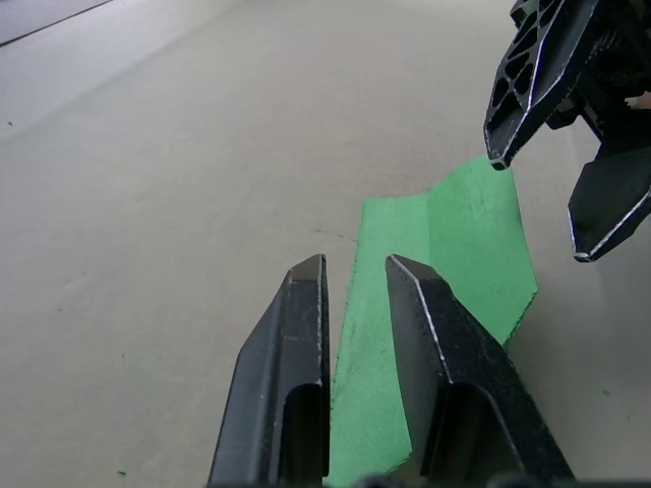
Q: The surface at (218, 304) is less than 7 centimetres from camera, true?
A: no
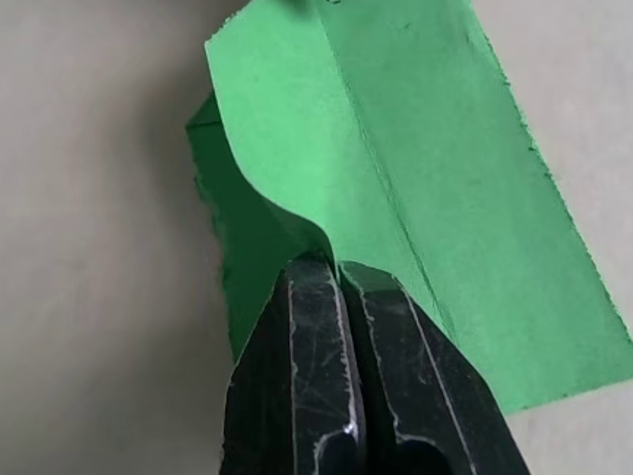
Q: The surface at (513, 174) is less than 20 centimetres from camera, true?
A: yes
